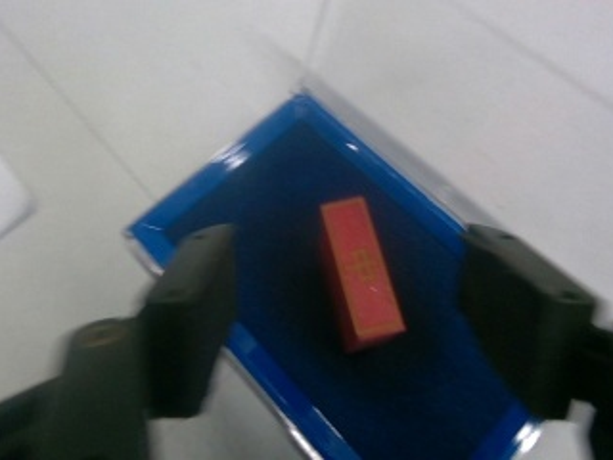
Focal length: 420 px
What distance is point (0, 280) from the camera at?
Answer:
15.4 cm
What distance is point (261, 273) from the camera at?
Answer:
13.7 cm
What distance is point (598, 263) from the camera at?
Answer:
15.1 cm
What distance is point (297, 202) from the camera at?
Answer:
14.6 cm
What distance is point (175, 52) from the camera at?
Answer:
19.1 cm
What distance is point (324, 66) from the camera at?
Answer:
18.6 cm
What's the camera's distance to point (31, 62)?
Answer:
19.1 cm
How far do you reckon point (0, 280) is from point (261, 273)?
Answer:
10.0 cm
